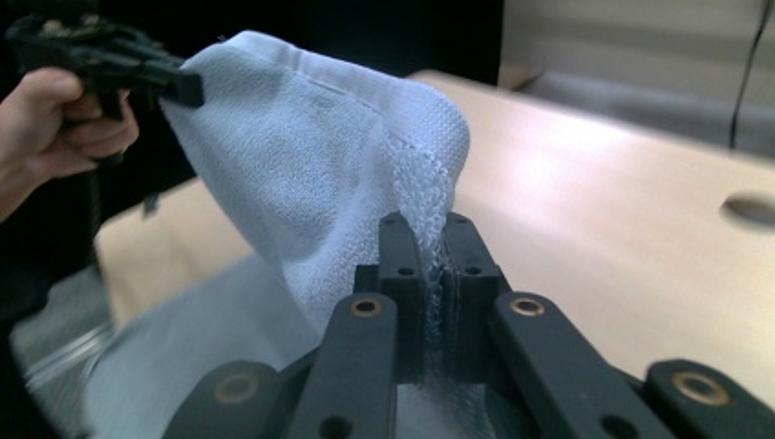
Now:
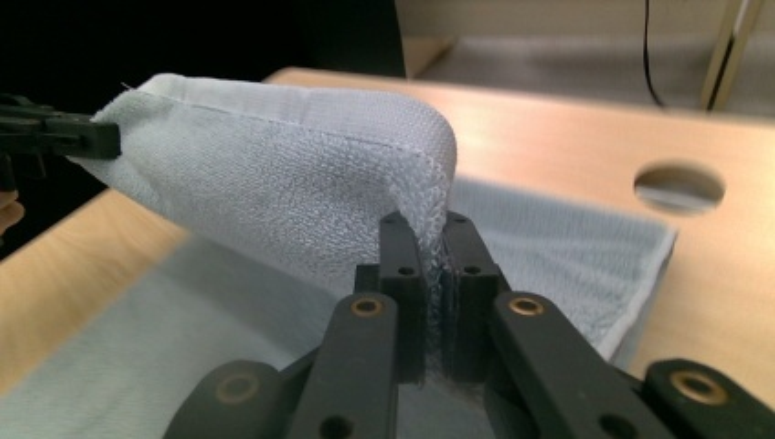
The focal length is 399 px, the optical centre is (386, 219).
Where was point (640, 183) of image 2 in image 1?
[723, 205]
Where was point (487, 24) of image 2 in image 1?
[580, 64]
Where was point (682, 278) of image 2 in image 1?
[747, 267]
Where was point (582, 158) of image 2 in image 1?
[679, 181]
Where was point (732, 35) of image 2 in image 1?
out of view
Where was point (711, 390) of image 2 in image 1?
on the gripper
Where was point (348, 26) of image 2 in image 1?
[456, 44]
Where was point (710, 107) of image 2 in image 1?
out of view
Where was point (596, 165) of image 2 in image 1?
[690, 188]
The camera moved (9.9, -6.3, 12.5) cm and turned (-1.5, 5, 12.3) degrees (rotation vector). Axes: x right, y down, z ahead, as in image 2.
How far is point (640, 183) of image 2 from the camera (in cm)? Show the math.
Same point in image 1: (723, 205)
Lens distortion: small
Without the rotation = (723, 205) rotated by (1.5, -5, -12.3) degrees = (658, 132)
Disparity in y = 132 - 183 = -51 px
Pixels from centre = 132 - 219 = -87 px
Depth = (focal length × move down - pixels from centre × move ahead) / disparity = (399 × (-6.3) - (-87) × 12.5) / (-51) = (-2513.7 - (-1087.5)) / (-51) = -1426.2 / (-51) = 28.0 cm
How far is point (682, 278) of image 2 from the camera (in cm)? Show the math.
Same point in image 1: (747, 267)
Lens distortion: small
Without the rotation = (747, 267) rotated by (1.5, -5, -12.3) degrees = (689, 185)
Disparity in y = 185 - 278 = -93 px
Pixels from centre = 185 - 219 = -34 px
Depth = (focal length × move down - pixels from centre × move ahead) / disparity = (399 × (-6.3) - (-34) × 12.5) / (-93) = (-2513.7 - (-425)) / (-93) = -2088.7 / (-93) = 22.5 cm
